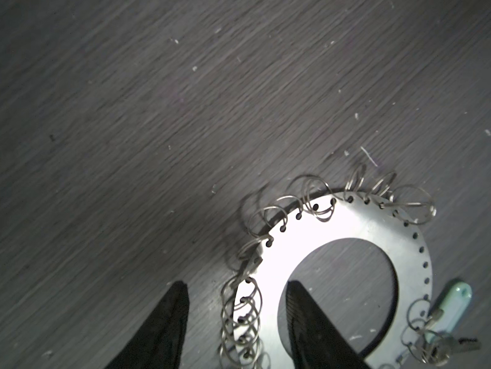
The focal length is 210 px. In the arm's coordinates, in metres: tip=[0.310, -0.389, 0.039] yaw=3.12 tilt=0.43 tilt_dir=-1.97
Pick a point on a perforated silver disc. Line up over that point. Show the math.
Perforated silver disc: at (361, 220)
Spot straight below the gripper: (225, 267)
Error right in the picture ~ 0.086 m
Error up in the picture ~ 0.021 m
Picture right, in the arm's axes = (cos(yaw), sin(yaw)) = (cos(3.12), sin(3.12)) = (-1.000, 0.022)
Picture up, in the arm's axes = (-sin(yaw), cos(yaw)) = (-0.022, -1.000)
Move = error right * picture right + error up * picture up = 0.086 * (-1.000, 0.022) + 0.021 * (-0.022, -1.000) = (-0.086, -0.019) m
Target = tip + move = (0.310, -0.389) + (-0.086, -0.019) = (0.224, -0.408) m
Length of the move = sqrt((-0.086)**2 + (-0.019)**2) = 0.088 m
Already lined up (within 0.02 m)? 0.088 >= 0.02, so no
